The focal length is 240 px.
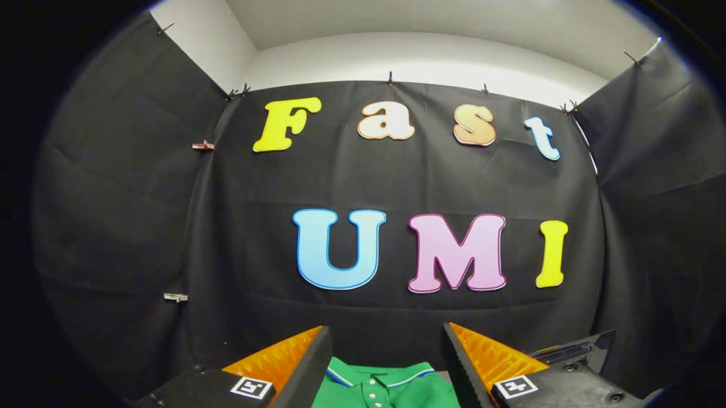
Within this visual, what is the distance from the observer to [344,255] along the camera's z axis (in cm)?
82.8

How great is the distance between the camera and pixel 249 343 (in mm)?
740

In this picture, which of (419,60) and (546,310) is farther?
(419,60)

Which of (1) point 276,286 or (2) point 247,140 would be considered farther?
(2) point 247,140

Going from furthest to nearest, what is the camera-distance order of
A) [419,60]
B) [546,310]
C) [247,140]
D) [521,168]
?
[419,60]
[247,140]
[521,168]
[546,310]

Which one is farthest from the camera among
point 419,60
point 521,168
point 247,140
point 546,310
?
point 419,60

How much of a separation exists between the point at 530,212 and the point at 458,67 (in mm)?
1069

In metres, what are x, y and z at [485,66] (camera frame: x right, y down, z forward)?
(0.750, -1.061, 1.164)

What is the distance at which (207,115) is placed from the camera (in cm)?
96.7

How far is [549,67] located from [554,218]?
5.162 ft

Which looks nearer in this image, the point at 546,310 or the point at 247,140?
the point at 546,310

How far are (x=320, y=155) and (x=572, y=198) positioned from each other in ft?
3.851

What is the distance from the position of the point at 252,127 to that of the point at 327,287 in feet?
2.960

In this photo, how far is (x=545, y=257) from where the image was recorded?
0.750 metres

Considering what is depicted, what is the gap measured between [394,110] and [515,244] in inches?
32.77

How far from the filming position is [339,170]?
3.050 feet

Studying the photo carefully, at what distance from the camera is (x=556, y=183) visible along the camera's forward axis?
0.848 meters

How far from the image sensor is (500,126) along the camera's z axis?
956 millimetres

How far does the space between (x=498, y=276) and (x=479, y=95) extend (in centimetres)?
101.0

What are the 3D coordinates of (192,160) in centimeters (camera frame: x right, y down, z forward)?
(-79.8, -24.5, 89.3)

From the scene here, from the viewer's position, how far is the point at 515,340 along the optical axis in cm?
65.3

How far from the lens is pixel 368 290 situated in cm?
78.4

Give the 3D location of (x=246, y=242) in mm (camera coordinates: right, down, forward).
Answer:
(-467, 166, 864)
